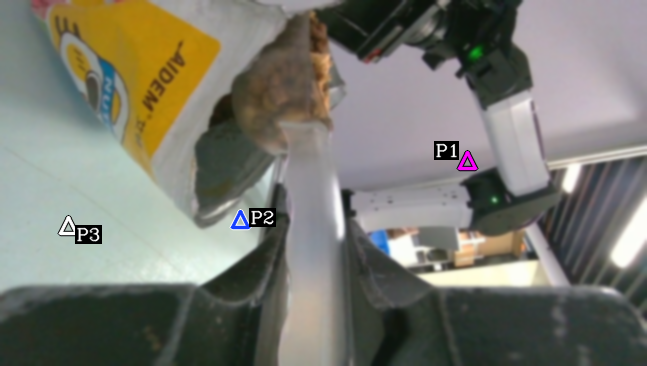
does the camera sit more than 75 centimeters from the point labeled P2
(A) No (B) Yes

A

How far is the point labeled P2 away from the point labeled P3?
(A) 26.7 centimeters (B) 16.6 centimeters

A

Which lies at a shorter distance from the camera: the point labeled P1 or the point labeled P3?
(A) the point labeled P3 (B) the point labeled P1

A

